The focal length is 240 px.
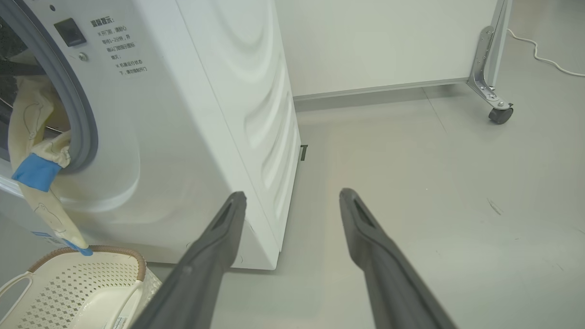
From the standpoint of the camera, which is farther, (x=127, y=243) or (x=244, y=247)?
(x=127, y=243)

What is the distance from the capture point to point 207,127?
0.25 meters

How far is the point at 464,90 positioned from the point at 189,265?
3.187ft

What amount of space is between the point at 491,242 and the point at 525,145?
0.33 m

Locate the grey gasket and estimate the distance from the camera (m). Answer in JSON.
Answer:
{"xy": [84, 128], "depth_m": 0.280}

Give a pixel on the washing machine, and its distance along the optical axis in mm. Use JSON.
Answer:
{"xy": [202, 104], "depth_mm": 240}

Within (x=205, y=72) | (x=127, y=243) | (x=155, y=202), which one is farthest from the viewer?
(x=127, y=243)

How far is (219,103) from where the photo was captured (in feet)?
0.89

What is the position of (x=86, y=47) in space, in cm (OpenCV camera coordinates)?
(-18.7, -10.7, 21.0)

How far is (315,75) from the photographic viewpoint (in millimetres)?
723

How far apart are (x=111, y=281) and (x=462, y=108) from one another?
1019 mm

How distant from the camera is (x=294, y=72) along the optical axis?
0.72m

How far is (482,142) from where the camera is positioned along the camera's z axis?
1.996 feet

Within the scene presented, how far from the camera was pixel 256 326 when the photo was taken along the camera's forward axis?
0.40 meters

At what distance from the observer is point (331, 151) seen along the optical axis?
2.215ft

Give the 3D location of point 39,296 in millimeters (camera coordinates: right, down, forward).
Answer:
(-476, 247, 419)

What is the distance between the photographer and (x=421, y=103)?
2.485 ft

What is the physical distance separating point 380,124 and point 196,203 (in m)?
0.59

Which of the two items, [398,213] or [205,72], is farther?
[398,213]

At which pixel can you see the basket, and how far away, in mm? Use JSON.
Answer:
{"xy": [82, 286], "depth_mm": 481}
